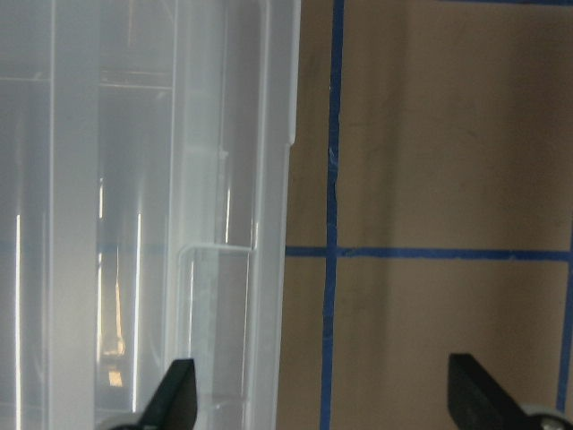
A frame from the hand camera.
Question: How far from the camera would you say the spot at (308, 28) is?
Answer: Depth: 0.379 metres.

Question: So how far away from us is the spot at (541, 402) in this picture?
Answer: I'd estimate 0.420 metres.

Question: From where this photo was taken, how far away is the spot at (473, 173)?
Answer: It's 0.395 metres away.

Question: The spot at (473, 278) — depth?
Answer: Maybe 0.406 metres.

